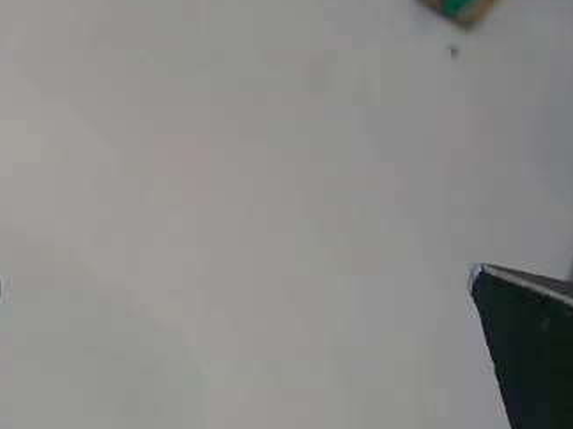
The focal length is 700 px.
Of the surface at (216,154) and the surface at (400,39), the one farther from the camera is the surface at (400,39).
From the camera, the surface at (411,6) is more distant than the surface at (568,346) by 196 mm.
From the look of it, the surface at (510,57) is 288 mm from the camera.
